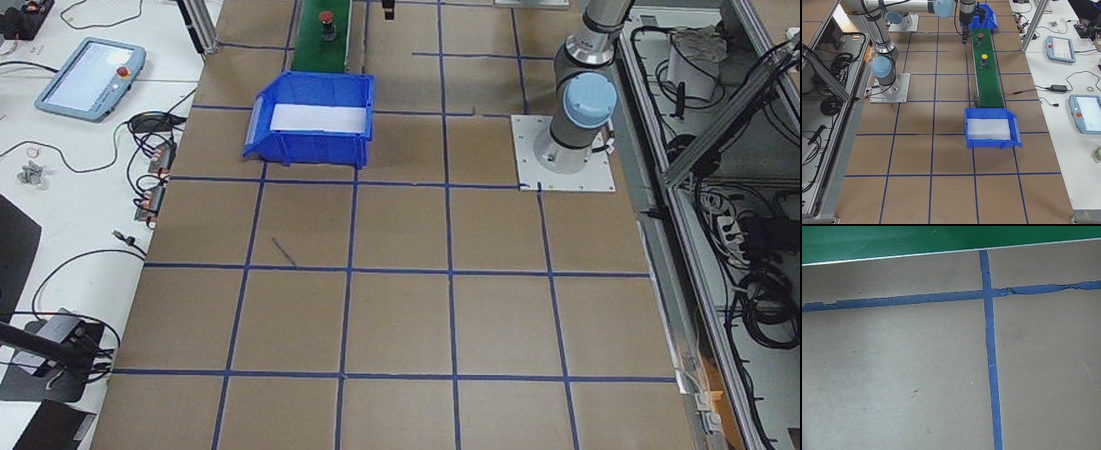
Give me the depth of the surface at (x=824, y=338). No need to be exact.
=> Roughly 49 cm.
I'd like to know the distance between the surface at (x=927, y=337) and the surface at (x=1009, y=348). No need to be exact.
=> It comes to 10 cm.
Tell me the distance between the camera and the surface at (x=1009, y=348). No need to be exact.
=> Looks like 47 cm.
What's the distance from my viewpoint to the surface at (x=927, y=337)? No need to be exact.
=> I'd estimate 47 cm.
